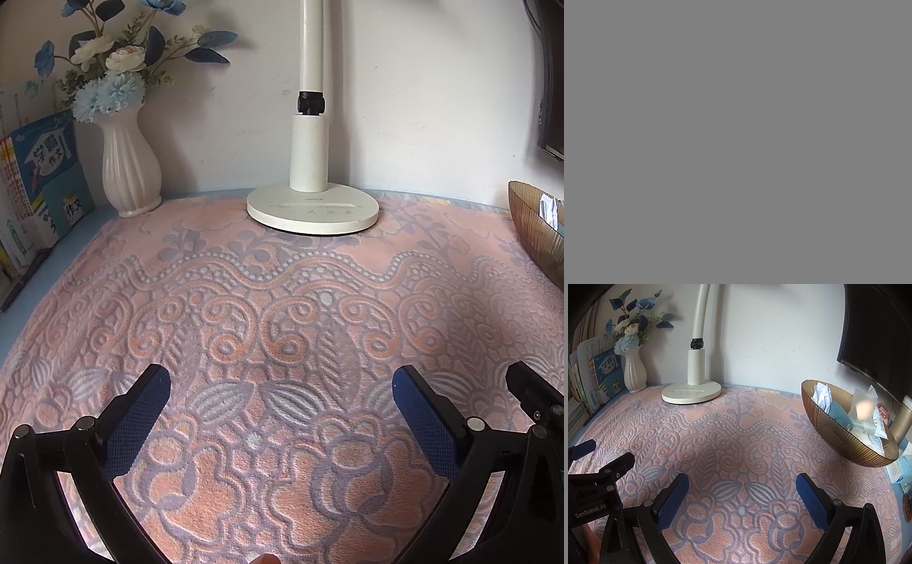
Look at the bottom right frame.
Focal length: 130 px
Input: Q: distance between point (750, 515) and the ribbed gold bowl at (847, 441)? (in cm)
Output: The ribbed gold bowl at (847, 441) lies at a distance from point (750, 515) of about 14.9 cm.
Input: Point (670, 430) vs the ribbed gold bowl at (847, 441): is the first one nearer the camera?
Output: No.
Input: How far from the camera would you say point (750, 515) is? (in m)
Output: Relative to the camera, point (750, 515) sits at a depth of 0.122 m.
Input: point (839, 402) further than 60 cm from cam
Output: No.
